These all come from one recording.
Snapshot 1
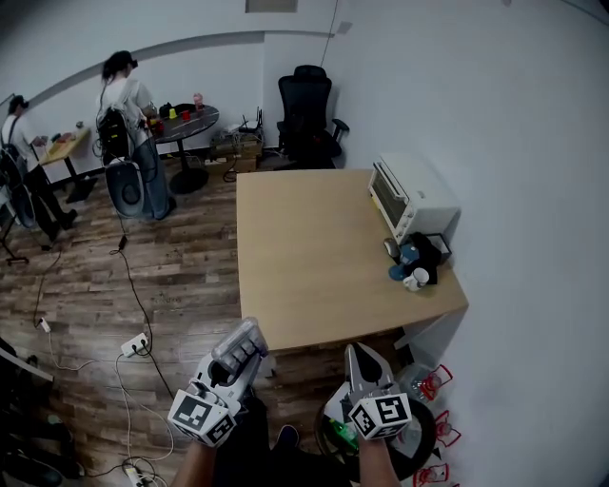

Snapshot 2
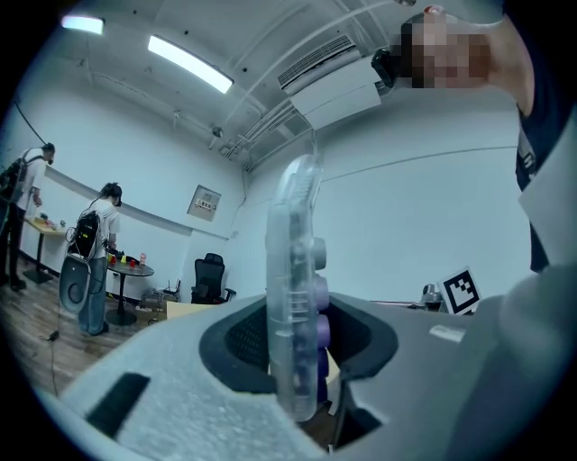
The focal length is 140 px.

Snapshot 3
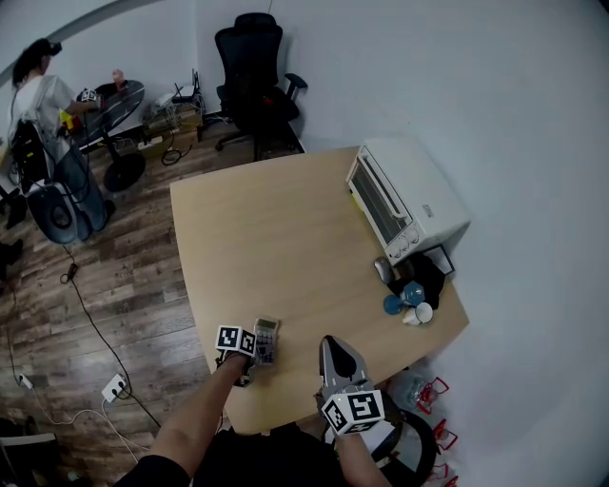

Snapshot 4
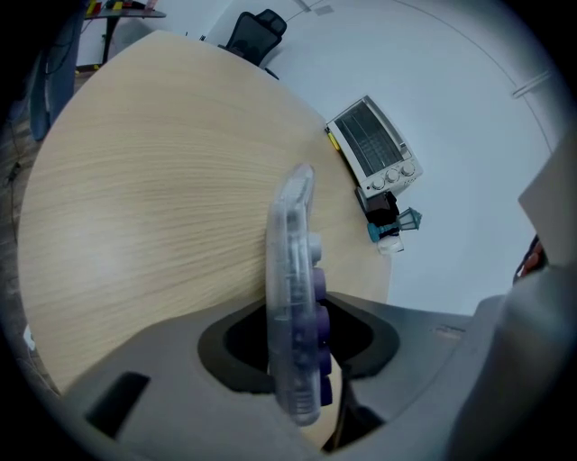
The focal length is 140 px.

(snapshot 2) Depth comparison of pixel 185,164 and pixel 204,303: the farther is pixel 185,164.
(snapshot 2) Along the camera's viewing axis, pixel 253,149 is 7.8 feet out.
